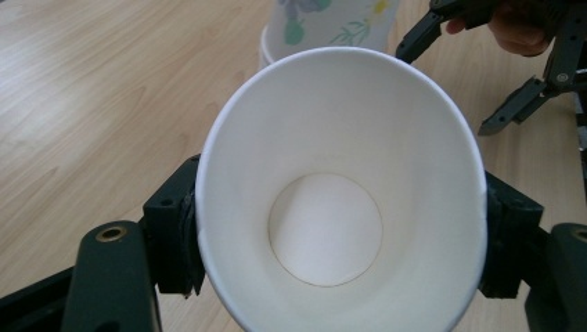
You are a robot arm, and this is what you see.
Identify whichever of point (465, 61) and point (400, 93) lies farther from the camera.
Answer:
Point (465, 61)
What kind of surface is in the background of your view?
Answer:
A light wood-grain surface
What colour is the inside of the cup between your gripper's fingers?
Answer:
White
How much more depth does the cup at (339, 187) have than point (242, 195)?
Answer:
33 millimetres
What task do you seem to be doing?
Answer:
I seem to be gripping a paper cup, perhaps to stack or move it.
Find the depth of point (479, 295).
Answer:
218 millimetres
